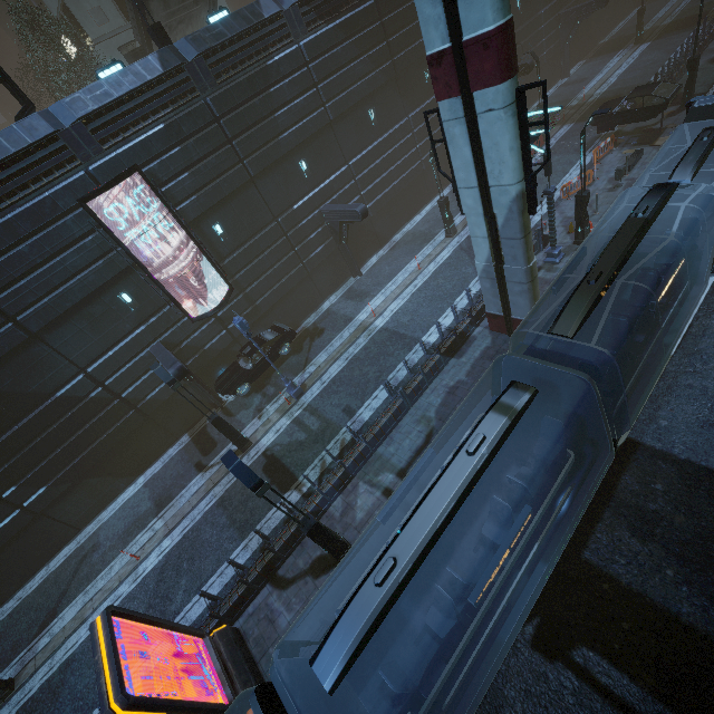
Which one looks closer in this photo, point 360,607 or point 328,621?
point 360,607

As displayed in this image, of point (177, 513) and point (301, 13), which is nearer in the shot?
point (177, 513)

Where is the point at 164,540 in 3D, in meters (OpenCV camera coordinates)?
(-8.28, 7.90, 15.37)

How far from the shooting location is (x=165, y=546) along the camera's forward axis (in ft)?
49.5

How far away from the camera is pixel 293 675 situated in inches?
251

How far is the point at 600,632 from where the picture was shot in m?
8.95

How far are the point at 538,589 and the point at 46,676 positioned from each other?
17727mm

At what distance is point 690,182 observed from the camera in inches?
417

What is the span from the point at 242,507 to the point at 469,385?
10.6 m

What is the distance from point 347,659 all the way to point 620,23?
192 ft

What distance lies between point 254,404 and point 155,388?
4995 mm

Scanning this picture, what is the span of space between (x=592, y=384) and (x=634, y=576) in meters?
6.07

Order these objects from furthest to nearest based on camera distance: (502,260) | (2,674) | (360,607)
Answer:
1. (2,674)
2. (502,260)
3. (360,607)

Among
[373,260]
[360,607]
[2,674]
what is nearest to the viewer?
[360,607]

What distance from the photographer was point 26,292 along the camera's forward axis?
14008 mm

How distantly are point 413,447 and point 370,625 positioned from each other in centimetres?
808

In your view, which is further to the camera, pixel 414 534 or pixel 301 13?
pixel 301 13

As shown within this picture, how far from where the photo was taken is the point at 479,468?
21.6ft

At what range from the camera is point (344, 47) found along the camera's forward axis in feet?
63.7

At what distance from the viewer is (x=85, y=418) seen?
54.2ft

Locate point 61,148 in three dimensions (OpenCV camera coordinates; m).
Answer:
(-11.57, -8.16, 14.00)

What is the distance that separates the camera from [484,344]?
15.5m

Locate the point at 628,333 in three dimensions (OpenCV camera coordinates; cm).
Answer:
(679, -60, 892)
